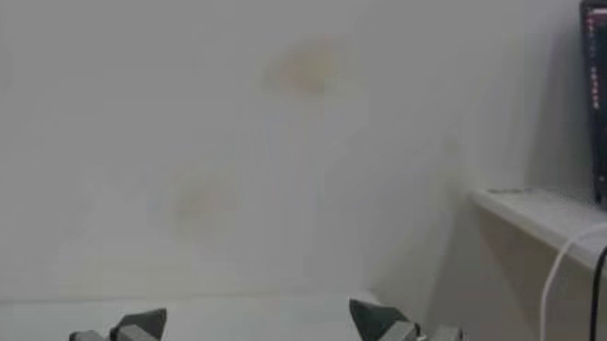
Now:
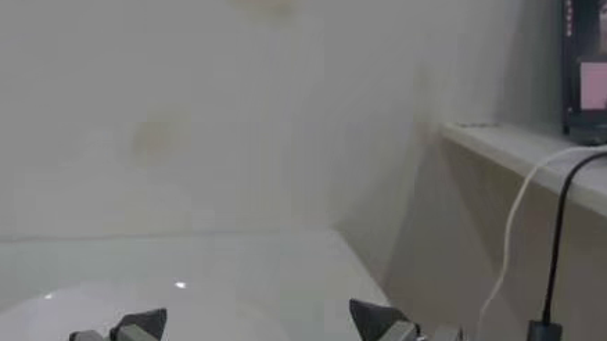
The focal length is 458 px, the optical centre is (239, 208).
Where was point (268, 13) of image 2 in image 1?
[303, 92]
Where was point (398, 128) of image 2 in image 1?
[430, 194]
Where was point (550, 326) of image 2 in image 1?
out of view
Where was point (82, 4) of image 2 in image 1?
[133, 90]
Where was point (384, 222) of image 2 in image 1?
[418, 284]
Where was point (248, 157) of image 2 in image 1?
[285, 224]
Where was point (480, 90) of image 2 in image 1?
[509, 158]
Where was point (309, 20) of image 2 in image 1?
[342, 97]
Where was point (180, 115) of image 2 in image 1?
[221, 186]
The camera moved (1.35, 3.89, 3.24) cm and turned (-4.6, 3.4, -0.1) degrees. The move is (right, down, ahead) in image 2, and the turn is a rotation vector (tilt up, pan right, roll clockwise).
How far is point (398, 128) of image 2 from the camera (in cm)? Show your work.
Same point in image 1: (430, 194)
Lens distortion: small
With the camera's turn undone = (430, 194) rotated by (4.6, -3.4, 0.1) degrees = (400, 158)
Disparity in y = 158 - 128 = 30 px
Pixels from centre = 158 - 208 = -50 px
Depth = (focal length * move down - pixels from centre * move ahead) / disparity = (458 * 3.89 - (-50) * 3.24) / 30 = (1781.62 - (-162)) / 30 = 1943.62 / 30 = 64.8 cm
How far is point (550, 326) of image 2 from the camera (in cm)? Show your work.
Same point in image 1: out of view, so can't triangulate
Estimated depth ~ 43.5 cm
